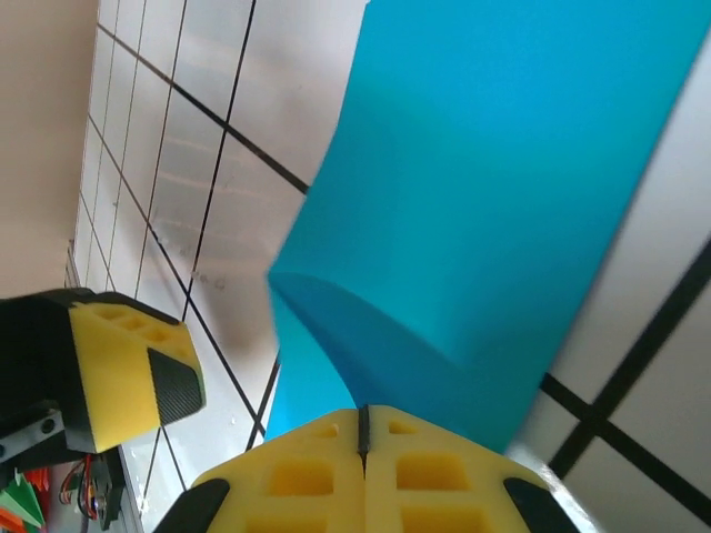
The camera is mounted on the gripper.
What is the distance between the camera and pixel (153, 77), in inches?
12.4 inches

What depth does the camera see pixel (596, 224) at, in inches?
3.3 inches

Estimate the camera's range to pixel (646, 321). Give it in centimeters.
7.8 centimeters

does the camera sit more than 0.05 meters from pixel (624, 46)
yep

